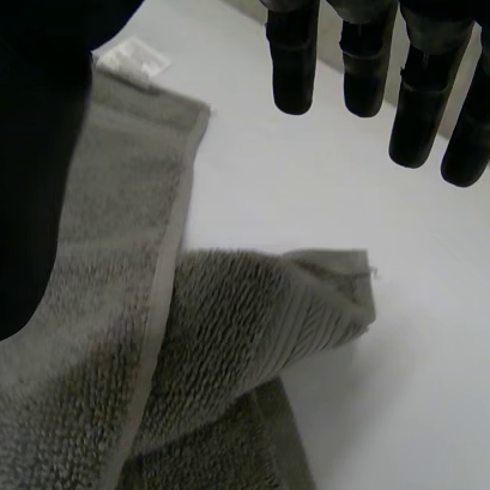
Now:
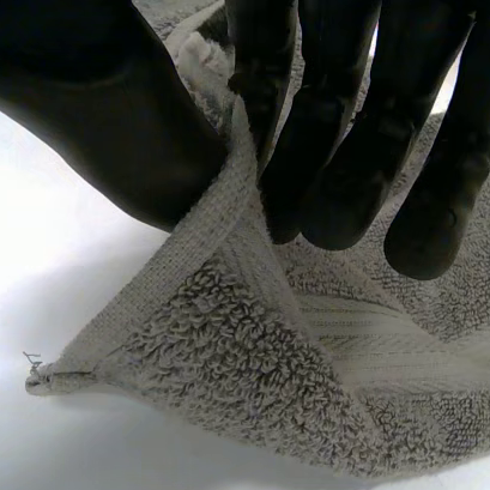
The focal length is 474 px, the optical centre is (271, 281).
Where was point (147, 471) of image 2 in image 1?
out of view
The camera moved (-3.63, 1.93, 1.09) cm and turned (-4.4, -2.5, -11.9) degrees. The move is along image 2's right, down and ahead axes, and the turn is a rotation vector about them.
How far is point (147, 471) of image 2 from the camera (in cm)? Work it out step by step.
In image 1: out of view, so can't triangulate
Estimated depth ~ 13.4 cm
